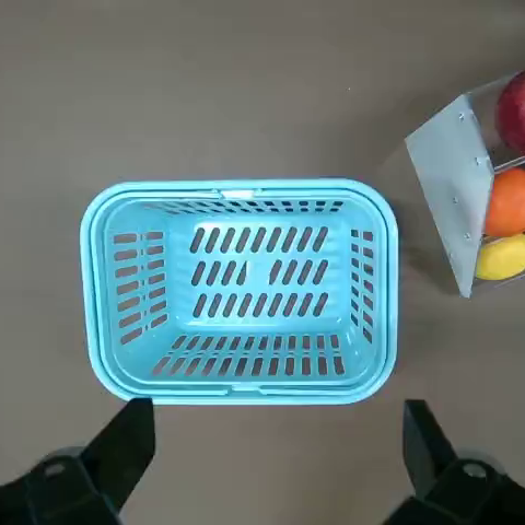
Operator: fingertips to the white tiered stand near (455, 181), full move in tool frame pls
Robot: Move 168 millimeters right, 106 millimeters up and 324 millimeters forward.
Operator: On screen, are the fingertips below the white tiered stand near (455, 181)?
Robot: Yes.
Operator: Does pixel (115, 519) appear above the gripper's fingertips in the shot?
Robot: No.
